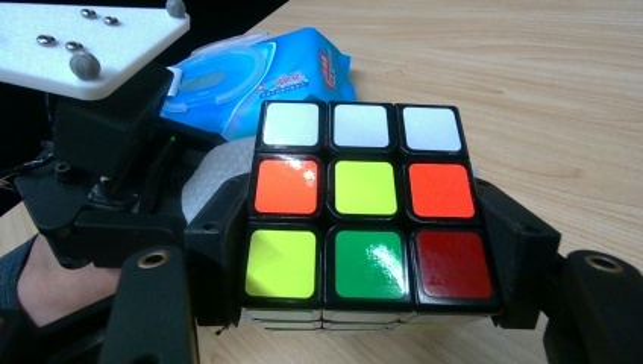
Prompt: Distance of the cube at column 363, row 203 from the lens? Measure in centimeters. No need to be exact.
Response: around 8 centimeters

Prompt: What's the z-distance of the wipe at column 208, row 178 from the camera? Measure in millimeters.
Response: around 142 millimeters

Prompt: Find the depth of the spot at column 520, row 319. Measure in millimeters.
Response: around 72 millimeters

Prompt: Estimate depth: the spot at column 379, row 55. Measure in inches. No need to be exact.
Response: around 14 inches

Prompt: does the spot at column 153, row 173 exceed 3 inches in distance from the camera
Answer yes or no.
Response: yes

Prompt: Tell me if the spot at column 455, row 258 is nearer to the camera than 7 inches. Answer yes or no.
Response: yes

